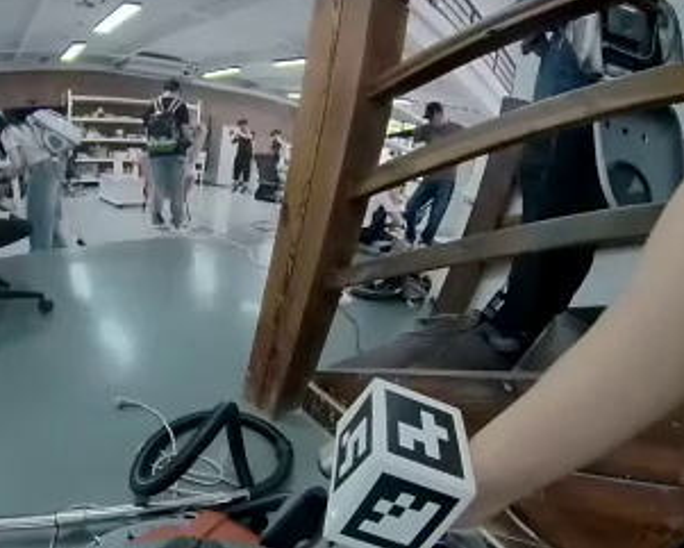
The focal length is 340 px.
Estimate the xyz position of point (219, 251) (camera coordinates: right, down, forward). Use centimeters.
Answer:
(-90.3, -20.2, 257.6)

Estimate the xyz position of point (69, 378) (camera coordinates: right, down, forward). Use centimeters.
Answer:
(-86.5, 30.3, 84.0)

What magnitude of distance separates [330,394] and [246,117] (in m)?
6.244

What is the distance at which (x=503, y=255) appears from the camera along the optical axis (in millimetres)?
679

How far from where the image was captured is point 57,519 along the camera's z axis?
0.387 m

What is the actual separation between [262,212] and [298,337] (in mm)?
3992

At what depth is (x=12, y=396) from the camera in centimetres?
66.5

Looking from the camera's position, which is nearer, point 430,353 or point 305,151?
point 305,151

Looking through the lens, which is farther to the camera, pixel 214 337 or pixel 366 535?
pixel 214 337

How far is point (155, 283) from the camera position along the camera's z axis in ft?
5.706

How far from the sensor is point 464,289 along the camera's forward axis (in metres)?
2.285

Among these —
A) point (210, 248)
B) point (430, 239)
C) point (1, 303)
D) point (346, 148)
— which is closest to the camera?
point (346, 148)

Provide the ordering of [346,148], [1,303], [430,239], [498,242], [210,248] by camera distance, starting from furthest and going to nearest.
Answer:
1. [430,239]
2. [210,248]
3. [1,303]
4. [346,148]
5. [498,242]

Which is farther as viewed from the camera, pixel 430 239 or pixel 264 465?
pixel 430 239

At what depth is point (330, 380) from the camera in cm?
105.4

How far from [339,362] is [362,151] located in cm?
63.2

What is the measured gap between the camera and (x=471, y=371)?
0.828 m

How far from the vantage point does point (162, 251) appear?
2277 millimetres

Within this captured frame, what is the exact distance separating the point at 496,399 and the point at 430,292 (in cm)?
197.7

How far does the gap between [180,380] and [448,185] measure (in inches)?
150.14

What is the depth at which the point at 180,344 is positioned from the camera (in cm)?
124.1

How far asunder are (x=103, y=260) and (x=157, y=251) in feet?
1.419

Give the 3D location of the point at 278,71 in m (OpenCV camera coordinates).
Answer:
(-0.806, -3.377, 5.703)
